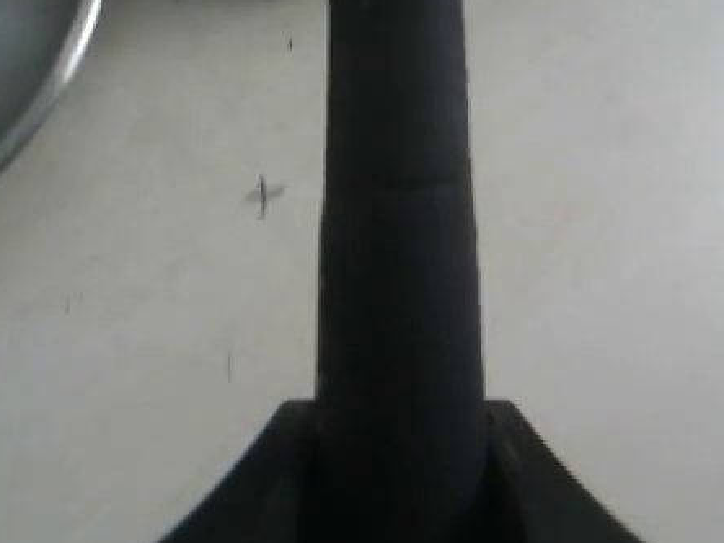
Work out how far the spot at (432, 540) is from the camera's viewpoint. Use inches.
about 3.4 inches

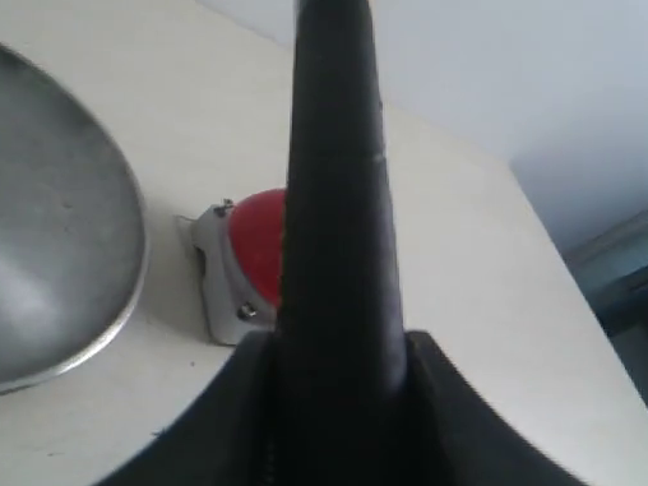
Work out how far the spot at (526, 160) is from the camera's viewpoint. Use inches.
about 38.7 inches

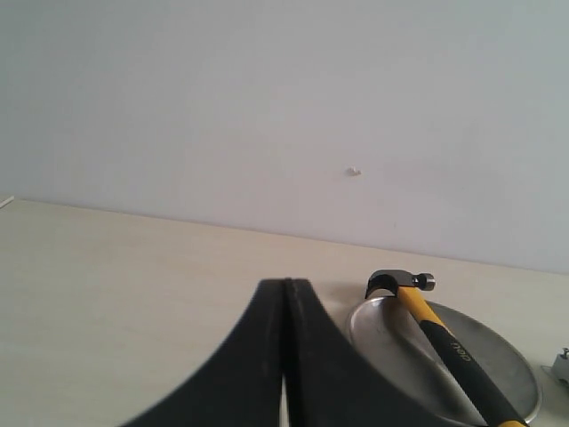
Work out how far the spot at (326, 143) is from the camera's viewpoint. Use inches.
about 25.8 inches

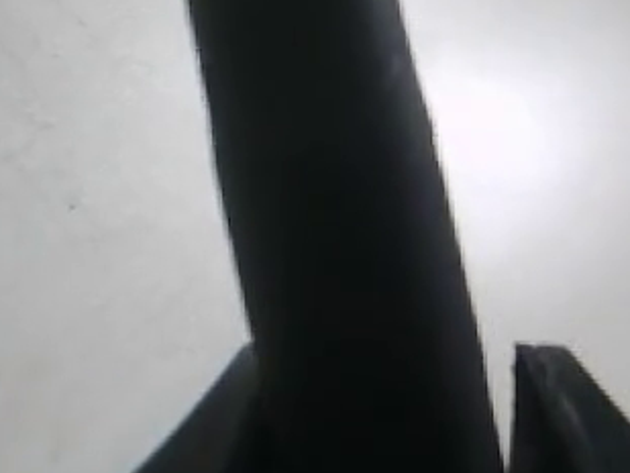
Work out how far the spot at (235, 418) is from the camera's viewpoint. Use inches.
about 3.8 inches

